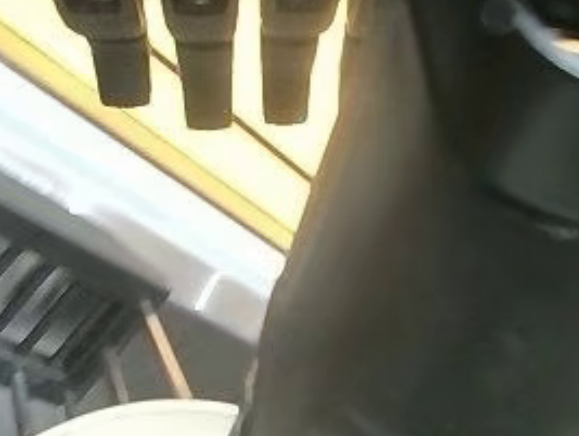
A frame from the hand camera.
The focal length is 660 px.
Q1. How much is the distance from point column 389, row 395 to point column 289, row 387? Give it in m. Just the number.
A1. 0.014

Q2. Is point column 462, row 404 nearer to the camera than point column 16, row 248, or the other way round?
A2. point column 462, row 404

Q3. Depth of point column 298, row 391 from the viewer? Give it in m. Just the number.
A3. 0.075

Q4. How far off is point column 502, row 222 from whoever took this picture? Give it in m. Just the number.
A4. 0.053

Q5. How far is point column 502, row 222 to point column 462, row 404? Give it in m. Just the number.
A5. 0.021

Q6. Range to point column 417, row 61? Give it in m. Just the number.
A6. 0.055

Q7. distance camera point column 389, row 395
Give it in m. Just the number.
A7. 0.067

